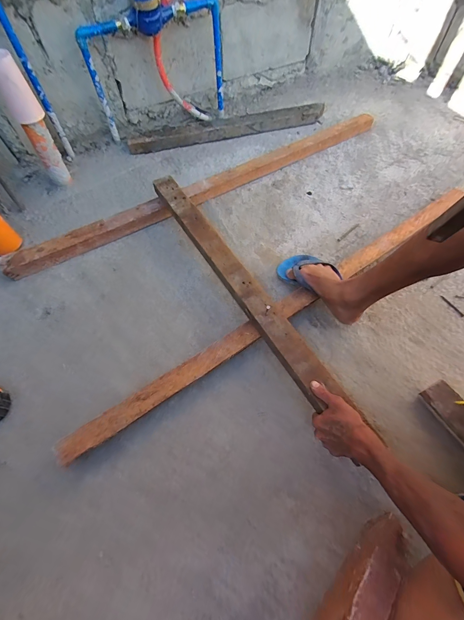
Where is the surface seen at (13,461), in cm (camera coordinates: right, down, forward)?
(-44.9, 31.5, 57.8)

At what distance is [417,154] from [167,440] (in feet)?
4.078

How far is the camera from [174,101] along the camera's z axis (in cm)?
111.9

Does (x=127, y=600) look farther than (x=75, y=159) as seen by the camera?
No

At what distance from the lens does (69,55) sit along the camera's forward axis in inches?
36.10

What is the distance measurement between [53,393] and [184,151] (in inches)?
36.14

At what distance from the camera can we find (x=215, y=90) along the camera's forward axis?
1151 mm

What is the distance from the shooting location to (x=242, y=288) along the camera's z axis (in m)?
0.670

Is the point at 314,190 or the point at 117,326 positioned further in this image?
the point at 314,190

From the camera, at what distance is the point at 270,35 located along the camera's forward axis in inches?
43.98

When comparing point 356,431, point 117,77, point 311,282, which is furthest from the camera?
point 117,77

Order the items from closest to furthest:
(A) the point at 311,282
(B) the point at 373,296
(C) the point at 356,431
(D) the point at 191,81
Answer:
(C) the point at 356,431 → (B) the point at 373,296 → (A) the point at 311,282 → (D) the point at 191,81

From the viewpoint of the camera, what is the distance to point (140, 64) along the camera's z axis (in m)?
1.002

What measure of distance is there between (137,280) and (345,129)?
0.917m

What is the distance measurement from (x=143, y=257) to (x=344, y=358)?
614 mm

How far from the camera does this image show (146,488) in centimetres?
54.6

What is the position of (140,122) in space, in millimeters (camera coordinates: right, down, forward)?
(-342, -693, 1113)

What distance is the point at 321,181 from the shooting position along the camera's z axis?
99.5cm

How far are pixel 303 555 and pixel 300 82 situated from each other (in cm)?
162.6

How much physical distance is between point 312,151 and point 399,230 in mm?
444

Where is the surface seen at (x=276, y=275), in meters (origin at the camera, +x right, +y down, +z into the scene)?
(0.122, -0.089, 0.782)

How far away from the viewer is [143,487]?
0.547 metres

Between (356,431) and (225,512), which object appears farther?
(225,512)
